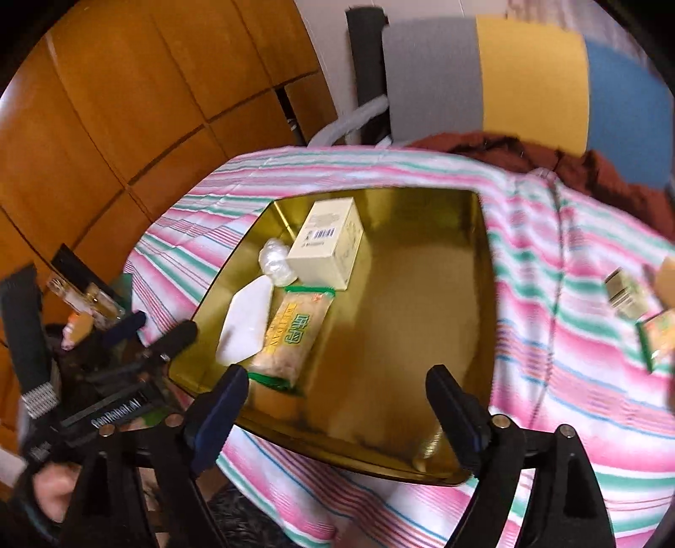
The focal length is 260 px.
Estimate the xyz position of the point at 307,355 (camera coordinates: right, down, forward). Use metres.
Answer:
(-0.025, 0.053, 0.222)

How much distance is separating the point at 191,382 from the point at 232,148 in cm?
97.9

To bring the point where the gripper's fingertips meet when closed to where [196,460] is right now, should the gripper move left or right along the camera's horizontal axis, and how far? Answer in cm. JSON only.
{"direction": "left", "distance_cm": 4.4}

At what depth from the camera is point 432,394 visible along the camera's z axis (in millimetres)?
100

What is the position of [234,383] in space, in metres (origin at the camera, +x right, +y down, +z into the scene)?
(-0.040, 0.035, 0.093)

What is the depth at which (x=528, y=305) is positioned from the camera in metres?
0.194

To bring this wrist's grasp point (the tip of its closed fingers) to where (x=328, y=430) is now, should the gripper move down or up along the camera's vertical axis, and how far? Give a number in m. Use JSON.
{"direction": "down", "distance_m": 0.076}

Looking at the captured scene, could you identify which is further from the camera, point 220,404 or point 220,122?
point 220,122

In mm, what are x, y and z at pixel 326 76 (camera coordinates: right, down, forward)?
(-57, -1229, 1073)

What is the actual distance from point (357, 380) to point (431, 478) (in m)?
0.108

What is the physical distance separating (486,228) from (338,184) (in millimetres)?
282

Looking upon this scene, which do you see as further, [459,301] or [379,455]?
[459,301]

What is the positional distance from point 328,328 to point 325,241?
0.086 m

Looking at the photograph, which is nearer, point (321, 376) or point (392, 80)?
point (321, 376)

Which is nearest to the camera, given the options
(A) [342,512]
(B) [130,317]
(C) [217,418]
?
(C) [217,418]

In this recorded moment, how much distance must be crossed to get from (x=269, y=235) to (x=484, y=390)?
0.316m

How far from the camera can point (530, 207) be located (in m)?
0.264

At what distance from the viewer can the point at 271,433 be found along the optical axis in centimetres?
17.1

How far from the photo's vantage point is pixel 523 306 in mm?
197

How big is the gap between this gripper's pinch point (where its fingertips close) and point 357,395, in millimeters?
93

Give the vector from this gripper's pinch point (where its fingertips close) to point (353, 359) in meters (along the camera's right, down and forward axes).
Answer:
(0.014, 0.022, 0.099)

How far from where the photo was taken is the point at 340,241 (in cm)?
25.5

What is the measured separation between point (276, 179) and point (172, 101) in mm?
634

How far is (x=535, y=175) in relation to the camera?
0.312m

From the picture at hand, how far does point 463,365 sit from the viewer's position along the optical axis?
19.3 centimetres

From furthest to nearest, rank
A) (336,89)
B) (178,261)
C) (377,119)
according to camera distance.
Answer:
(336,89) → (377,119) → (178,261)

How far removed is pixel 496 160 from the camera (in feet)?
1.520
